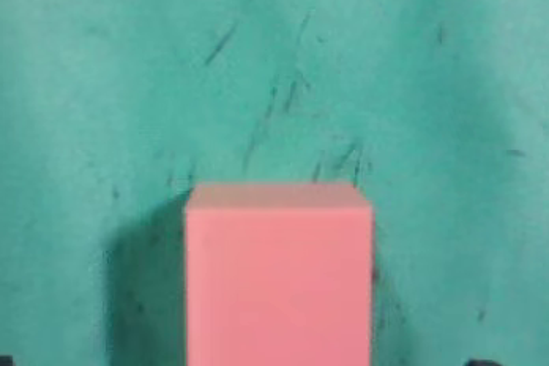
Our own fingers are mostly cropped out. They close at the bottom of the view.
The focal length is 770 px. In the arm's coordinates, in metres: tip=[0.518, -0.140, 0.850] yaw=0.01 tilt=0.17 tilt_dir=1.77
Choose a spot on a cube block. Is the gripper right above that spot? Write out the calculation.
Cube block: pixel (281, 286)
Spot straight below the gripper: (236, 350)
Gap right in the image ≈ 0.007 m
Gap up in the image ≈ 0.011 m
Image right, in the arm's axes = (cos(yaw), sin(yaw)) = (cos(0.01), sin(0.01)) = (1.000, 0.010)
Image up, in the arm's axes = (-sin(yaw), cos(yaw)) = (-0.010, 1.000)
Move = gap right * image right + gap up * image up = 0.007 * (1.000, 0.010) + 0.011 * (-0.010, 1.000) = (0.007, 0.011) m
Goal = tip + move = (0.518, -0.140) + (0.007, 0.011) = (0.525, -0.129) m
Distance to move = sqrt(0.007^2 + 0.011^2) = 0.013 m
Lined up (within 0.02 m)? 0.013 < 0.02, so yes
